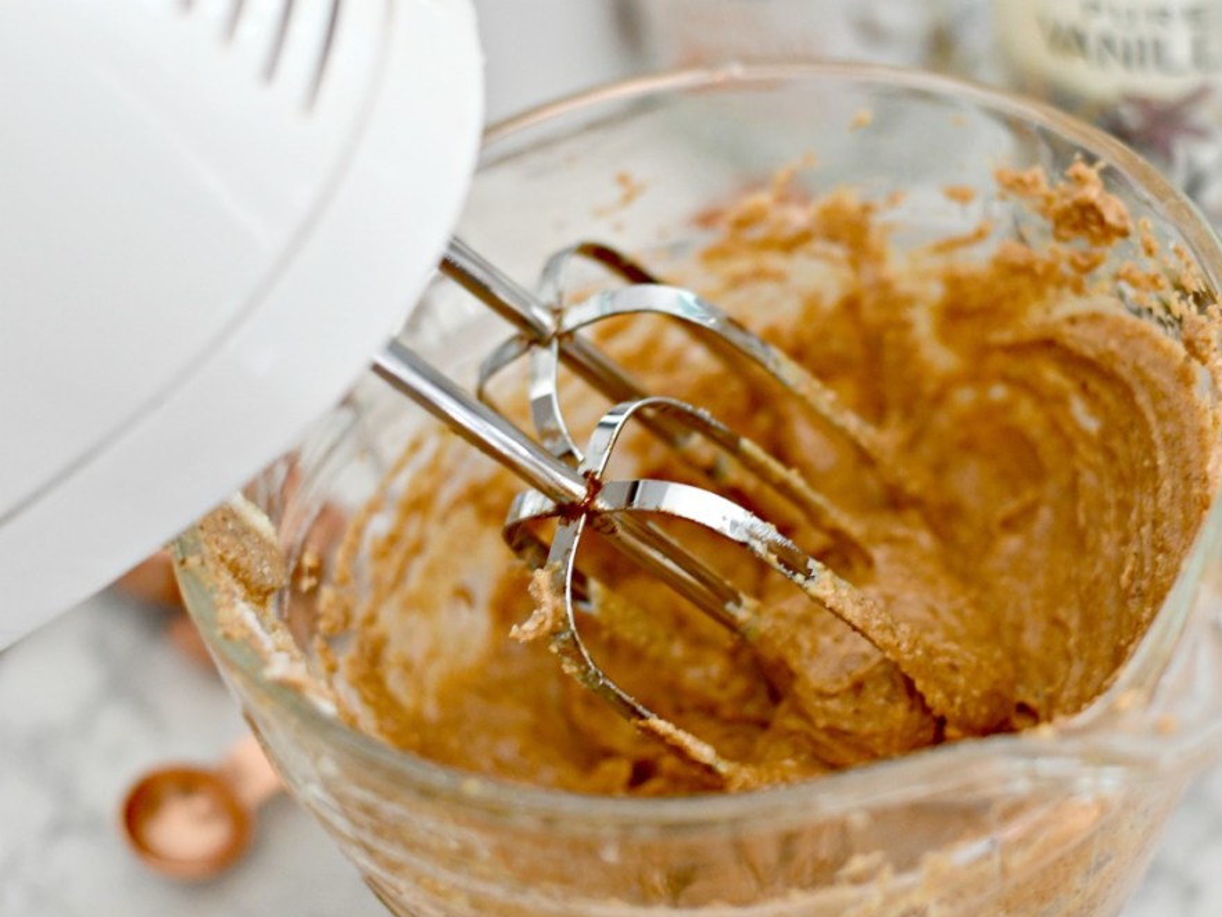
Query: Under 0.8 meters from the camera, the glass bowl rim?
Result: Yes
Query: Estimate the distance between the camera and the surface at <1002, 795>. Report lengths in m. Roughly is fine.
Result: ~0.36 meters
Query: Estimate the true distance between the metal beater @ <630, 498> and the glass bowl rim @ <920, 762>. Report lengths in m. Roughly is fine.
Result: ~0.07 meters
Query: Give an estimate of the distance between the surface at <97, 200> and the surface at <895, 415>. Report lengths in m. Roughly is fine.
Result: ~0.22 meters
